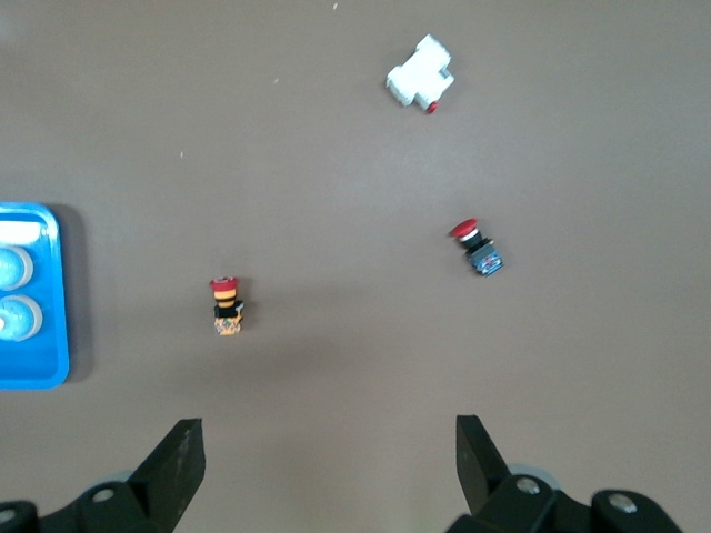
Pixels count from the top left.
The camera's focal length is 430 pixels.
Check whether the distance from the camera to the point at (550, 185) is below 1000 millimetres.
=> Yes
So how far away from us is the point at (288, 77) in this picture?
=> 590 millimetres
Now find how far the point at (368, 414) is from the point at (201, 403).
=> 251 millimetres
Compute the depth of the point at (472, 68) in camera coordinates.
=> 589 millimetres
